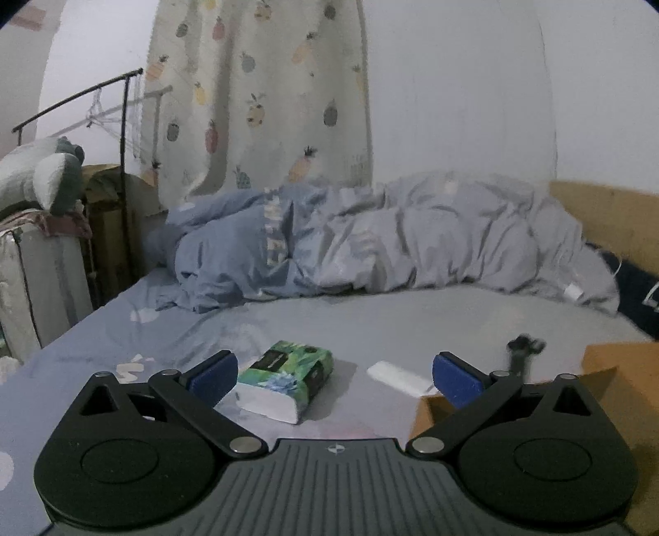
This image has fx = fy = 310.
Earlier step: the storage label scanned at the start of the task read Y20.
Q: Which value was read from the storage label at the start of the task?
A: Y20
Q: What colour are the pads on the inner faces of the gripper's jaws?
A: Dark blue
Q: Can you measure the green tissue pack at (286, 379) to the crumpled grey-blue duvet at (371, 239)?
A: About 0.511m.
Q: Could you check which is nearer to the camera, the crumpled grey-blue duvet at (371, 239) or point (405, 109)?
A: The crumpled grey-blue duvet at (371, 239).
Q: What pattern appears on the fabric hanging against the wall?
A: The fabric is printed with scattered pineapples and similar fruit shapes on a pale background.
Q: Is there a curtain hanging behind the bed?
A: Yes, there is.
